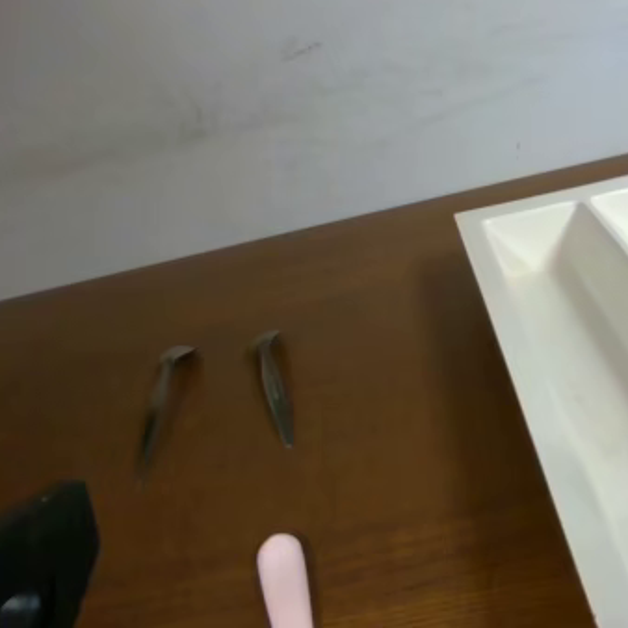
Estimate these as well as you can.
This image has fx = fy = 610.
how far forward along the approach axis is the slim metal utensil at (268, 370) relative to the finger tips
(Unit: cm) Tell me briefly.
29.0cm more.

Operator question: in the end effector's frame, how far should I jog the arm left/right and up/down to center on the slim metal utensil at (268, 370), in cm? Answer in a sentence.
Go 8.3cm left and 16.4cm down.

